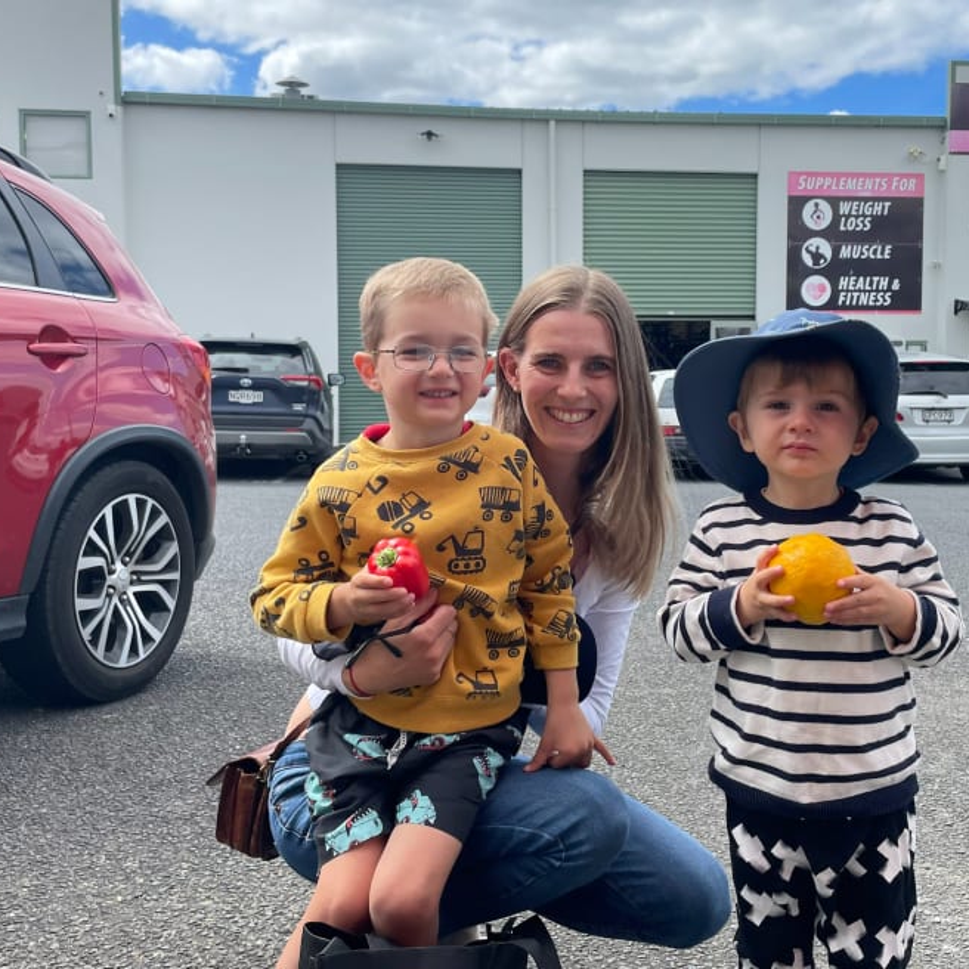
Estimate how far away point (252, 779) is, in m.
2.113
